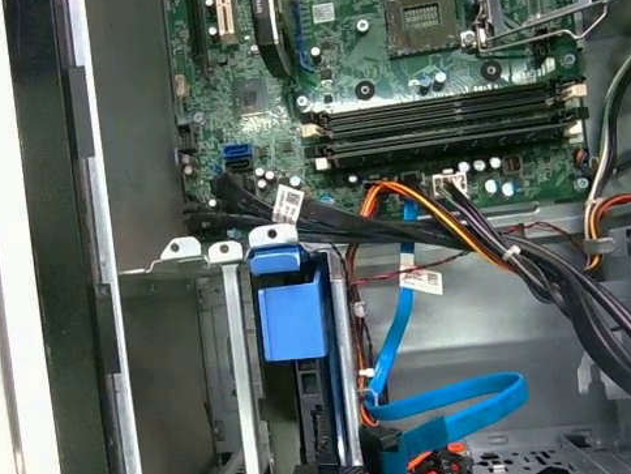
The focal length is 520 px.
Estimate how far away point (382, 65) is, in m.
0.314
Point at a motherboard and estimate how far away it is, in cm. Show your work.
Location: (323, 82)
Endpoints: (174, 91), (584, 91)
Apparent size = 584 − 174 = 410 px
Real size ≈ 24.1 cm
Distance from the camera = focal length × real size / apparent size = 520 × 24.1 / 410 = 30.6 cm
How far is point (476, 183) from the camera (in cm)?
30.9
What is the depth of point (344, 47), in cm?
31.7
